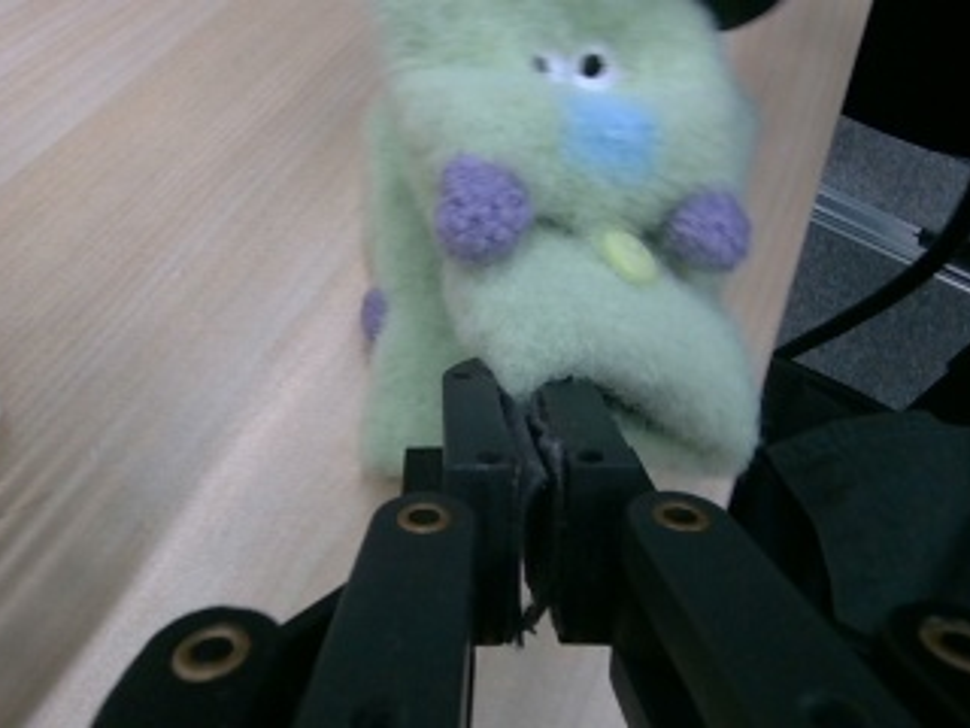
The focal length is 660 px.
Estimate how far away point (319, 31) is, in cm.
20.6
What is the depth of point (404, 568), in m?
0.061
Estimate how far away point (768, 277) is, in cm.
18.8
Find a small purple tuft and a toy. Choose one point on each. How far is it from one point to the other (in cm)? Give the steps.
Small purple tuft: pixel (483, 210), depth ≈ 10.6 cm
Toy: pixel (562, 125), depth ≈ 11.1 cm
Offset across the image ≈ 2.1 cm
Depth offset = 11.1 − 10.6 = 0.5 cm
Total distance = √(offset across the image² + depth offset²) = √(2.1² + 0.5²) = 2.2 cm
